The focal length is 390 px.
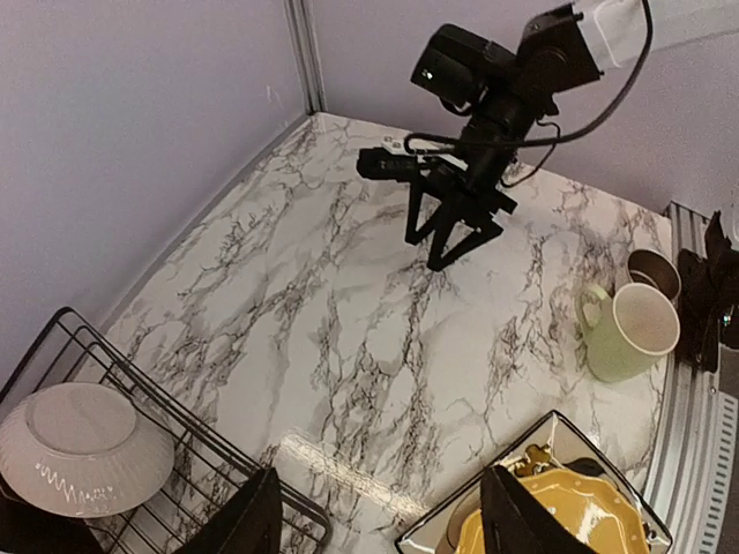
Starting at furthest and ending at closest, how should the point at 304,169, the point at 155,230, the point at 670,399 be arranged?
1. the point at 304,169
2. the point at 155,230
3. the point at 670,399

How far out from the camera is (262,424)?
395 millimetres

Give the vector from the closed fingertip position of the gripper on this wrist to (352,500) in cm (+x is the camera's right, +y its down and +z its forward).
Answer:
(-2.4, 15.8, 25.1)

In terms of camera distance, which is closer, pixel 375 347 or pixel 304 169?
pixel 375 347

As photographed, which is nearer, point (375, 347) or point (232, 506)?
point (232, 506)

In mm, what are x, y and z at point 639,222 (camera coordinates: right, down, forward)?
(418, -101, 520)

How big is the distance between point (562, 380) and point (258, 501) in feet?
1.31

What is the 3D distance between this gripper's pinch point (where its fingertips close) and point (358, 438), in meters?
0.31

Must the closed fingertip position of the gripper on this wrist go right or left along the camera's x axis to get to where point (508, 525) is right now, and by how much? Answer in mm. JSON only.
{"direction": "right", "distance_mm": 27}

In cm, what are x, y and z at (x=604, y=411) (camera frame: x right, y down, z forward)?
(25.3, 14.0, 36.8)

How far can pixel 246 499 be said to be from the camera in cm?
7.5

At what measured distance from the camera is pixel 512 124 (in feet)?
1.06

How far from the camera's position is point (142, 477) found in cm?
28.7

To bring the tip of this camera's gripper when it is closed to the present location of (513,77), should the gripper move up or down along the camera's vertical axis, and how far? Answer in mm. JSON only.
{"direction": "up", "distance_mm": 232}

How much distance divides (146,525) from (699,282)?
73.8cm

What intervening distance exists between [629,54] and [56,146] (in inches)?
23.75

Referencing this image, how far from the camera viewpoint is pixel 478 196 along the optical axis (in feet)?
1.11

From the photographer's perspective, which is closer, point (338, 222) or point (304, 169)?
point (338, 222)

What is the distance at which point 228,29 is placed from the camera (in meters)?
0.50

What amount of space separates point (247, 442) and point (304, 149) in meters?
0.50

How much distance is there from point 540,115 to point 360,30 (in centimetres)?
43.9

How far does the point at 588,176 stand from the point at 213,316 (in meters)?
0.65

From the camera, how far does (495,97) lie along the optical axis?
0.32 metres

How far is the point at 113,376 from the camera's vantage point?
0.43 m

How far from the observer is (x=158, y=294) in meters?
0.51

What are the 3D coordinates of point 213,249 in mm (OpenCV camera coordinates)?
(-243, -53, 544)

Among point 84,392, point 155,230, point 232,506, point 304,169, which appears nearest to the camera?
point 232,506
